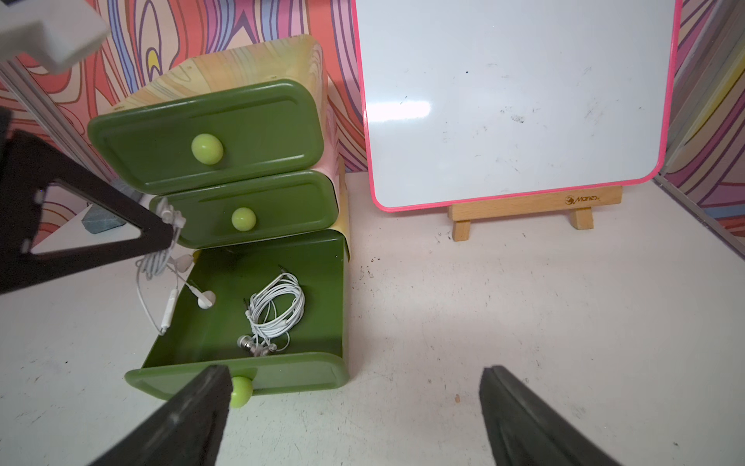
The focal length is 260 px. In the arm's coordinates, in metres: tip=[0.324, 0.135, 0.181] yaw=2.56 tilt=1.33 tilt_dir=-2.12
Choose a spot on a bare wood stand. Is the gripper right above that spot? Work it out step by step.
Bare wood stand: at (524, 205)
Spot straight below the gripper: below the picture
Gap right in the picture ≈ 0.195 m
Gap up in the picture ≈ 0.239 m
Picture right, in the arm's axes = (cos(yaw), sin(yaw)) = (cos(2.56), sin(2.56)) = (-0.836, 0.549)
Picture up, in the arm's axes = (-sin(yaw), cos(yaw)) = (-0.549, -0.836)
Move = gap right × picture right + gap up × picture up = 0.195 × (-0.836, 0.549) + 0.239 × (-0.549, -0.836) = (-0.294, -0.093) m
Goal = tip + move = (0.324, 0.135) + (-0.294, -0.093) = (0.030, 0.042) m
Length of the move = √((-0.294)² + (-0.093)²) = 0.308 m
Lined up (within 0.02 m)? 0.308 ≥ 0.02, so no
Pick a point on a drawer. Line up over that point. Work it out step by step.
Drawer: at (323, 282)
Spot straight below the gripper: below the picture
Gap right in the picture ≈ -0.074 m
Gap up in the picture ≈ 0.186 m
Picture right, in the arm's axes = (cos(yaw), sin(yaw)) = (cos(2.56), sin(2.56)) = (-0.836, 0.549)
Picture up, in the arm's axes = (-sin(yaw), cos(yaw)) = (-0.549, -0.836)
Move = gap right × picture right + gap up × picture up = -0.074 × (-0.836, 0.549) + 0.186 × (-0.549, -0.836) = (-0.040, -0.196) m
Goal = tip + move = (0.324, 0.135) + (-0.040, -0.196) = (0.284, -0.061) m
Length of the move = √((-0.040)² + (-0.196)²) = 0.200 m
Lined up already (within 0.02 m)? 0.200 ≥ 0.02, so no
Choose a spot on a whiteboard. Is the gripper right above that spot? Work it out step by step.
Whiteboard: at (515, 101)
Spot straight below the gripper: below the picture
Gap right in the picture ≈ 0.185 m
Gap up in the picture ≈ 0.296 m
Picture right, in the arm's axes = (cos(yaw), sin(yaw)) = (cos(2.56), sin(2.56)) = (-0.836, 0.549)
Picture up, in the arm's axes = (-sin(yaw), cos(yaw)) = (-0.549, -0.836)
Move = gap right × picture right + gap up × picture up = 0.185 × (-0.836, 0.549) + 0.296 × (-0.549, -0.836) = (-0.317, -0.146) m
Goal = tip + move = (0.324, 0.135) + (-0.317, -0.146) = (0.007, -0.011) m
Length of the move = √((-0.317)² + (-0.146)²) = 0.349 m
Lined up (within 0.02 m)? 0.349 ≥ 0.02, so no
